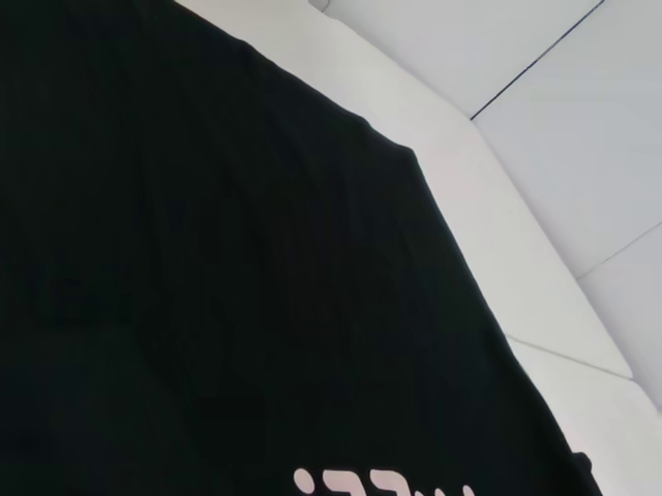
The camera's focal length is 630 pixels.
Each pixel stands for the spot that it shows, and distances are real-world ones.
For the log: distance between point (x=548, y=280) and point (x=211, y=459)? Roughly 70.7 cm
What depth would a depth sensor at the camera report for point (x=587, y=78)? Roughly 106.9 cm
Which is closest to the camera between point (x=373, y=210) and point (x=211, y=459)? Point (x=211, y=459)
Does point (x=548, y=280) fall at a range of less than 160 cm from the camera? Yes or no? Yes
What's the distance to point (x=58, y=59) from the camera position? Roughly 39.9 cm
